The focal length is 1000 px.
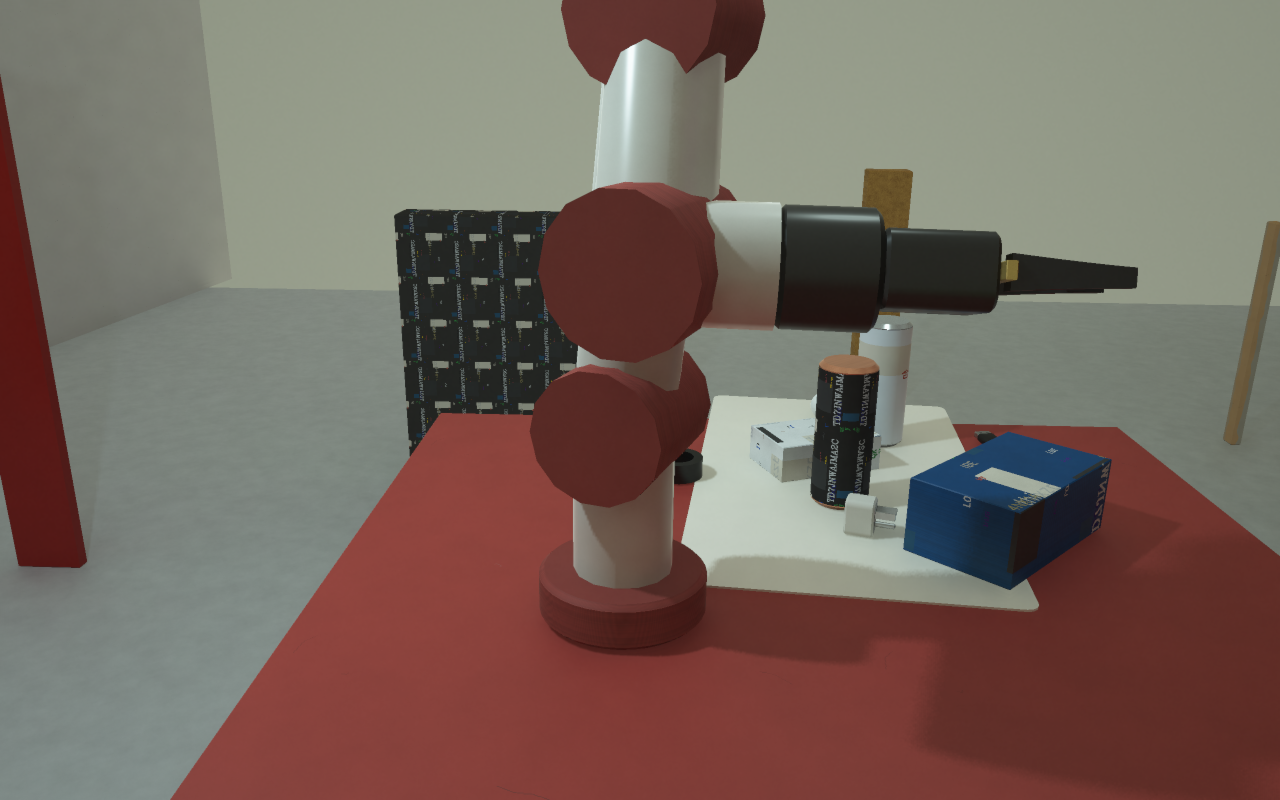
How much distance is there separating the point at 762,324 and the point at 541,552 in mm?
352

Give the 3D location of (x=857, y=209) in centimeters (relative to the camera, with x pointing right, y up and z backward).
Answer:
(11.8, 10.4, -54.2)

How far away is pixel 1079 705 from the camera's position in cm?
62.8

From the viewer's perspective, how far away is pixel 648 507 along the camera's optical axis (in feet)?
2.218

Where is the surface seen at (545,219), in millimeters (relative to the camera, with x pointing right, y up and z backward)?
(-250, 477, -2631)

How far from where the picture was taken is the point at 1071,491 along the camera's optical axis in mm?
804

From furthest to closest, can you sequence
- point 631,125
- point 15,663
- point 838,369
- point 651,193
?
point 15,663, point 838,369, point 631,125, point 651,193

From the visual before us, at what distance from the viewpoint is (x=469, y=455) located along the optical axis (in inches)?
40.52

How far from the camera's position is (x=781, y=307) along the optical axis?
1.762 feet

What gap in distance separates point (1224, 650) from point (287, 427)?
3110 millimetres

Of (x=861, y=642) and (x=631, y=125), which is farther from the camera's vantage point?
(x=861, y=642)

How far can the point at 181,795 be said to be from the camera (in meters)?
0.541

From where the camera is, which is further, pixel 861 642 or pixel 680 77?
pixel 861 642

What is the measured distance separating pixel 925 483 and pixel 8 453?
226.3cm

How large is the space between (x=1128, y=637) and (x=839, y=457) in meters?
0.273

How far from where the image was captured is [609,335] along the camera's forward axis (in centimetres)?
53.3

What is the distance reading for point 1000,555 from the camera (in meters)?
0.764
